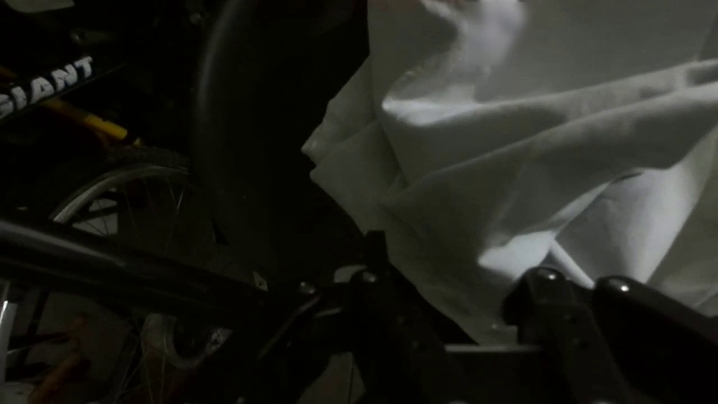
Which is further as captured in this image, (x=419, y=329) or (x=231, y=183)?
(x=231, y=183)

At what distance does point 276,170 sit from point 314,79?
5.5cm

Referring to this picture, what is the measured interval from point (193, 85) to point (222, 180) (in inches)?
2.33

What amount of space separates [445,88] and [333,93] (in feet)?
0.308

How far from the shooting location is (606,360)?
81 millimetres

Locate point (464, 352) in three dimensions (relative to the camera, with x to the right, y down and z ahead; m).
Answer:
(0.024, 0.034, 0.095)

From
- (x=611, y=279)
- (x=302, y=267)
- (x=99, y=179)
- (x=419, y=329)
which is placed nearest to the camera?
(x=419, y=329)

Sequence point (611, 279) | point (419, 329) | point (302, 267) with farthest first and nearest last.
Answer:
point (302, 267) > point (611, 279) > point (419, 329)

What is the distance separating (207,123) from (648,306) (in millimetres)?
203

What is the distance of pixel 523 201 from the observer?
125mm

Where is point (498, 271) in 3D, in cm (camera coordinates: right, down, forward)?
(4.5, 2.2, 13.7)

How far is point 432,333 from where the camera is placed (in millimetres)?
92

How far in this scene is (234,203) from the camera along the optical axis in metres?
0.208

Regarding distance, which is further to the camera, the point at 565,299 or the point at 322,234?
the point at 322,234

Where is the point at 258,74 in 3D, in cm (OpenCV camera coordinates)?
(-5.8, -7.3, 23.0)

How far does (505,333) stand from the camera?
5.86 inches

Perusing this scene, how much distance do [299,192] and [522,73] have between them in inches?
4.81

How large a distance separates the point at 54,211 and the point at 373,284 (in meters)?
0.569

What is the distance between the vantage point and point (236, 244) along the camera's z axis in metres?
0.200

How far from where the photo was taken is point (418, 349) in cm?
8.6

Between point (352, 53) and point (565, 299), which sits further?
point (352, 53)

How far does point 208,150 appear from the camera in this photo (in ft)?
0.702

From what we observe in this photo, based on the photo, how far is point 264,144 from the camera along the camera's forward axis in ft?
0.725
